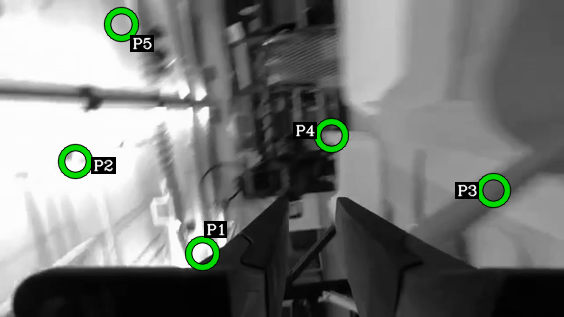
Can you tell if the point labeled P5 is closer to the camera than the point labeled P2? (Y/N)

N

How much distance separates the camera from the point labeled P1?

About 16.2 feet.

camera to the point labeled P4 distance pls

It's about 1.9 feet away.

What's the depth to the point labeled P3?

Its depth is about 0.4 feet.

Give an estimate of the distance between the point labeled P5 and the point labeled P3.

Roughly 13.7 feet.

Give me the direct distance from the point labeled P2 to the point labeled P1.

Around 9.0 feet, point to point.

